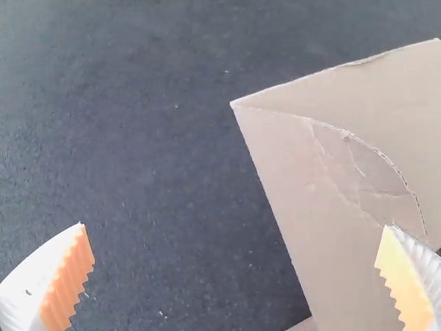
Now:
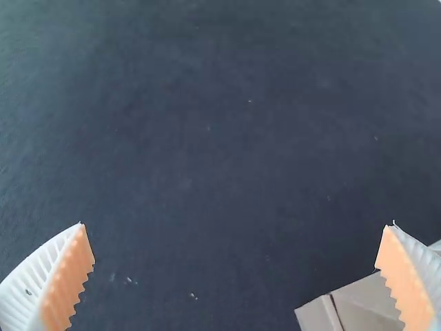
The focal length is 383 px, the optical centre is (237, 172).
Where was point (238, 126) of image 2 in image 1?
[213, 101]
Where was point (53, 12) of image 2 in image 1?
out of view
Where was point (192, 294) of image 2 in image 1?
[160, 313]
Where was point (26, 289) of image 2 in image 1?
on the gripper
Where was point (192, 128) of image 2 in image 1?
[157, 106]
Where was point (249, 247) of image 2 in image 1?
[228, 253]
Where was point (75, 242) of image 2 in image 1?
on the gripper
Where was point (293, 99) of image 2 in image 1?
[279, 67]
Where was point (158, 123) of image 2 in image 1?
[118, 101]
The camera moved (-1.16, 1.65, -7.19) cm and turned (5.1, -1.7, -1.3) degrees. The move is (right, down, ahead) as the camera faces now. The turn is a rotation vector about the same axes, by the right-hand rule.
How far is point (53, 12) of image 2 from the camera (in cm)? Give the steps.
Match in image 1: out of view, so can't triangulate
Depth ~ 50.0 cm
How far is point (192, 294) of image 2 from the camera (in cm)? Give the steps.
Match in image 1: (160, 313)
Lens distortion: too large to triangulate
Depth ~ 32.4 cm
